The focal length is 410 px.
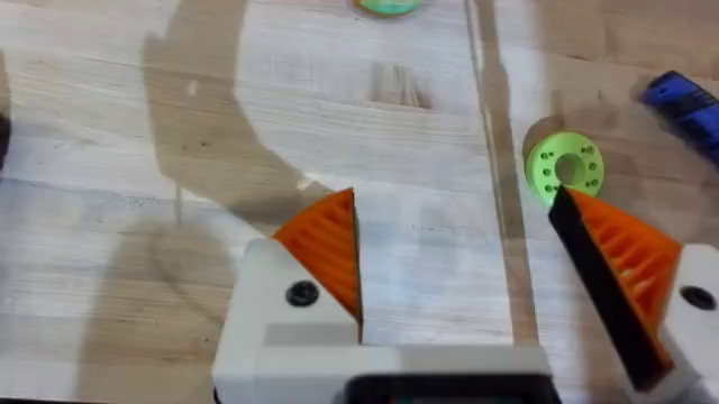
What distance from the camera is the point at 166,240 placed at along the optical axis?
17.33 inches

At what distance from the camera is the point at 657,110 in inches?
19.96

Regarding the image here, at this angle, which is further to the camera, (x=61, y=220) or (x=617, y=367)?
(x=617, y=367)

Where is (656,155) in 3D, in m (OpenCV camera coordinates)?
(0.372, -0.063, 0.506)

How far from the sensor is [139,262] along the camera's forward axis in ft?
1.432

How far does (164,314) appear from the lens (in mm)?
438

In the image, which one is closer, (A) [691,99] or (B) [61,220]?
(B) [61,220]

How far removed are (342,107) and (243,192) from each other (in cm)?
14.6

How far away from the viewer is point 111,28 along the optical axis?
0.440 metres

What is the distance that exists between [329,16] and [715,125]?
463 millimetres

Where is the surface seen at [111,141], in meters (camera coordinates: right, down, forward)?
(-0.261, -0.069, 0.437)

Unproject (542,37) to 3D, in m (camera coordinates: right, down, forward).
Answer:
(0.224, -0.203, 0.494)

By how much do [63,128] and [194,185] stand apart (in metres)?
0.147

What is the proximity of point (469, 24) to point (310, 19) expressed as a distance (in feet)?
0.611

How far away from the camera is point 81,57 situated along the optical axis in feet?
1.430

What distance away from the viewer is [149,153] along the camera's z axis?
1.446ft

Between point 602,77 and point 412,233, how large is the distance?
30.4 centimetres

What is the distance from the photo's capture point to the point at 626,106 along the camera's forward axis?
503mm

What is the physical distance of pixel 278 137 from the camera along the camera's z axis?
1.496ft

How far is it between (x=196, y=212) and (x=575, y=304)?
0.452 meters
